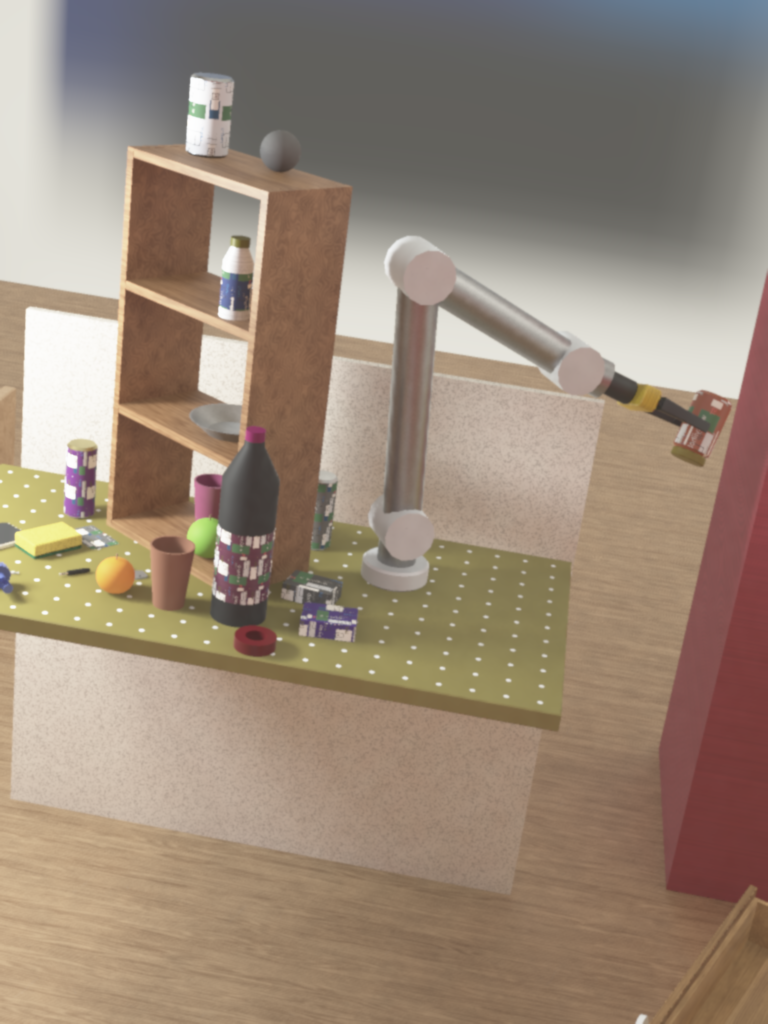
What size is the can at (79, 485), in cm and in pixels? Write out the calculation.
True size ≈ 14.0 cm
Edge pixels: (78, 518), (82, 439)
Apparent size = √((82 − 78)² + (518 − 439)²) = 79 px
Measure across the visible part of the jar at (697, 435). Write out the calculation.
True size ≈ 12.6 cm
Edge pixels: (686, 461), (716, 394)
Apparent size = √((716 − 686)² + (461 − 394)²) = 73 px
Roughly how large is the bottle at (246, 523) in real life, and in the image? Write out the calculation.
True size ≈ 31.9 cm
Edge pixels: (236, 627), (256, 426)
Apparent size = √((256 − 236)² + (627 − 426)²) = 202 px
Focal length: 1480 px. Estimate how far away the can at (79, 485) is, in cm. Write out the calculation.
Depth = focal length × true size / apparent size = 1480 × 14.0 / 79 = 262.3 cm
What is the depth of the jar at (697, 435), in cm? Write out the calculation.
Depth = focal length × true size / apparent size = 1480 × 12.6 / 73 = 255.5 cm
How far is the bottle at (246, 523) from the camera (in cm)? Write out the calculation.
Depth = focal length × true size / apparent size = 1480 × 31.9 / 202 = 233.7 cm
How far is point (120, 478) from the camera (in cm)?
255.3
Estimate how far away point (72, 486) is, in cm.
256.6
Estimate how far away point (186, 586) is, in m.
2.317
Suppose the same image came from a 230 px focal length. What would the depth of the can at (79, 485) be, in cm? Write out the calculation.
Depth = focal length × true size / apparent size = 230 × 14.0 / 79 = 40.8 cm
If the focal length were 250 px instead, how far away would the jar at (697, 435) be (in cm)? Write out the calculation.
Depth = focal length × true size / apparent size = 250 × 12.6 / 73 = 43.2 cm
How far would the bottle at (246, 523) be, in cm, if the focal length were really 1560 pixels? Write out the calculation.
Depth = focal length × true size / apparent size = 1560 × 31.9 / 202 = 246.4 cm
